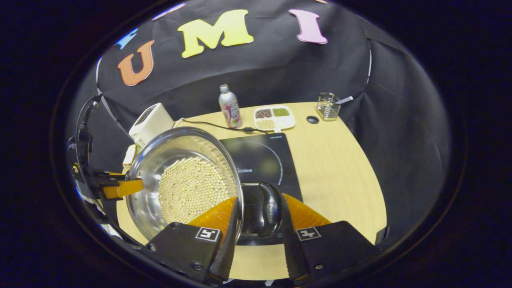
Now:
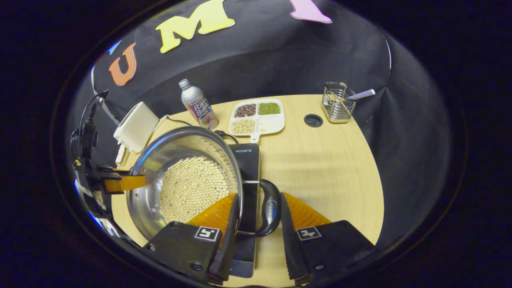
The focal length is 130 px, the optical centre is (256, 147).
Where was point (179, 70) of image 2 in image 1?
[197, 77]
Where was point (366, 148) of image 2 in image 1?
[350, 135]
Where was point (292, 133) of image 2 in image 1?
[300, 128]
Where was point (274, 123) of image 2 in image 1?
[287, 122]
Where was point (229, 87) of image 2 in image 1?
[242, 95]
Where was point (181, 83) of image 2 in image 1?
[221, 87]
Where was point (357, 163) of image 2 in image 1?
[346, 143]
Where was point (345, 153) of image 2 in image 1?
[337, 138]
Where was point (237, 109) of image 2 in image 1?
[256, 112]
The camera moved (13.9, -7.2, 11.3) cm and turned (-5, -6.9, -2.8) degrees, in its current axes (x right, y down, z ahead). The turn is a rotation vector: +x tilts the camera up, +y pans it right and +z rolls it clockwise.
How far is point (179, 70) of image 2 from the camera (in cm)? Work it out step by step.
In image 1: (197, 77)
Lens distortion: too large to triangulate
Estimated depth ≈ 39.6 cm
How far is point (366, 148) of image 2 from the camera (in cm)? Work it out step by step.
In image 1: (350, 135)
Lens distortion: too large to triangulate
Estimated depth ≈ 25.3 cm
